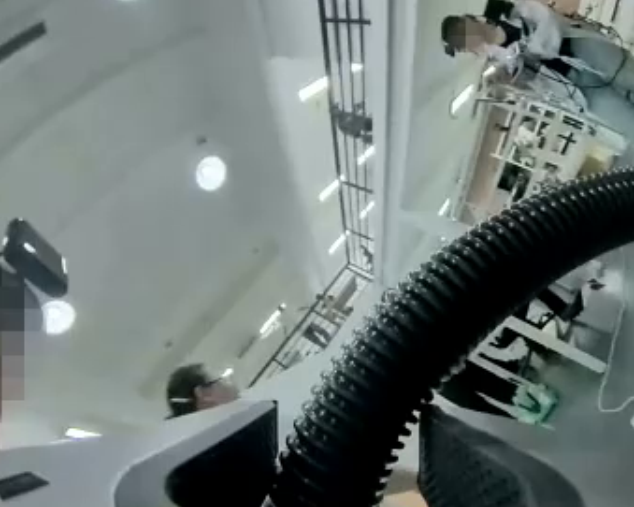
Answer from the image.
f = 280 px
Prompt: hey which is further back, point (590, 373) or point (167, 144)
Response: point (167, 144)

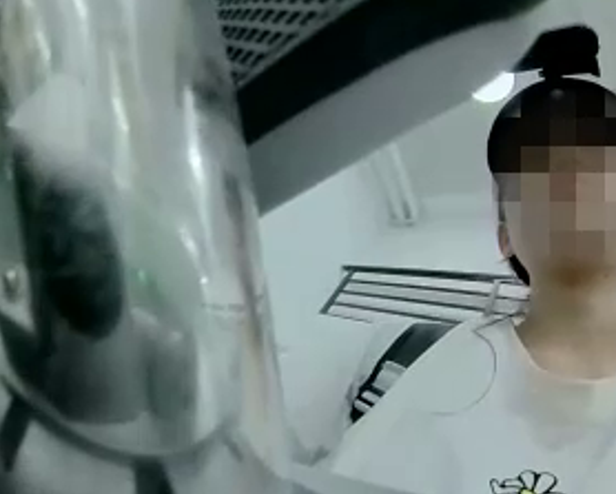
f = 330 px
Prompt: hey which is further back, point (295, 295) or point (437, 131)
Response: point (437, 131)

